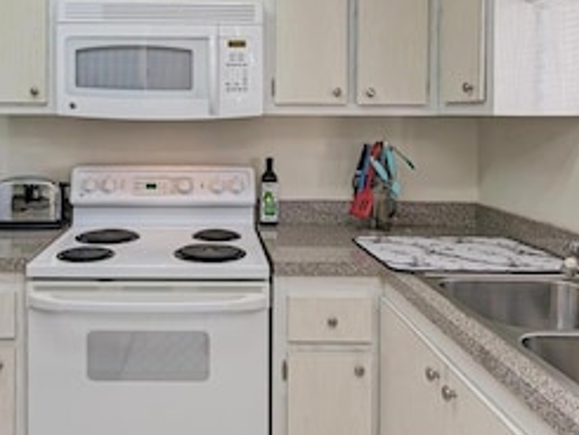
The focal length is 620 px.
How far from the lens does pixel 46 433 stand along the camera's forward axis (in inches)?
76.2

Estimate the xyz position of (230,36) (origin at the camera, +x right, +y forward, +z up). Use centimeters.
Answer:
(-22, 217, 66)

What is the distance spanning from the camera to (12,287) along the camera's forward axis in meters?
1.91

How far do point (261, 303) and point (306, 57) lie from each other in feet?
3.13

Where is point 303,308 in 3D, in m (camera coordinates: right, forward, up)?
(0.02, 2.02, -0.27)

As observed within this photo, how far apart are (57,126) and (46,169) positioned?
19 centimetres

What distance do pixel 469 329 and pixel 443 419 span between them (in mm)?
278

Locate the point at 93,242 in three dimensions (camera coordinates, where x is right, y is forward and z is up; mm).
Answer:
(-706, 2152, -80)

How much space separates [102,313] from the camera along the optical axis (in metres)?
1.88

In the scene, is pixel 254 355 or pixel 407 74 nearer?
pixel 254 355

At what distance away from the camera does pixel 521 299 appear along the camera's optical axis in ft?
6.29

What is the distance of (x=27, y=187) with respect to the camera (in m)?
2.33

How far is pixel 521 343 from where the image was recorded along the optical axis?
142 cm

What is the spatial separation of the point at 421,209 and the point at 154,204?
113cm

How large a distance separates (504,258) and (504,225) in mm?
469

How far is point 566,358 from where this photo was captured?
61.7 inches

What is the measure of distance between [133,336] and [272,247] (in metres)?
0.56

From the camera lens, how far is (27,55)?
2.15 metres

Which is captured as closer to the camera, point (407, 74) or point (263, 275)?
point (263, 275)

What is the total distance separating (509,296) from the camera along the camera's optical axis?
6.29 ft

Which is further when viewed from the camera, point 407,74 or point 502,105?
point 407,74
